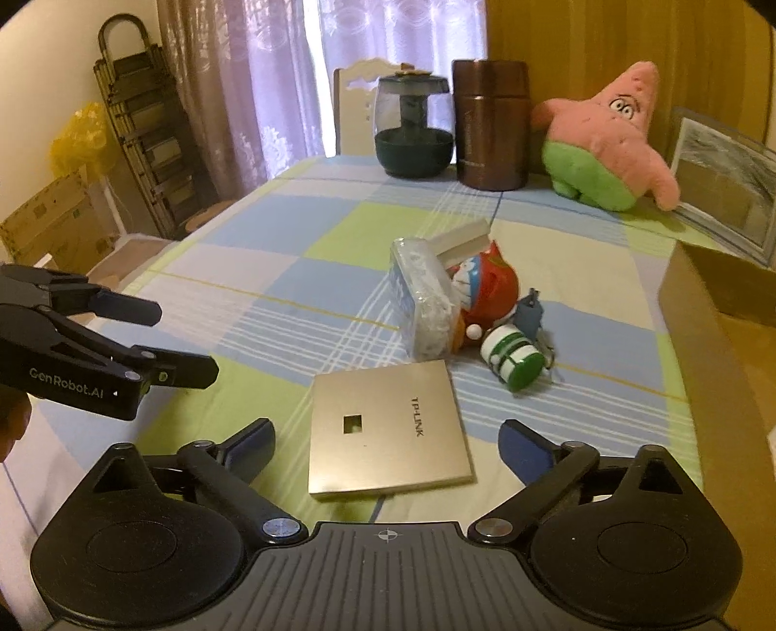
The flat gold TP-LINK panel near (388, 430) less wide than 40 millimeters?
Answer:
no
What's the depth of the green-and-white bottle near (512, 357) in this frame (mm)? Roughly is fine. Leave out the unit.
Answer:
211
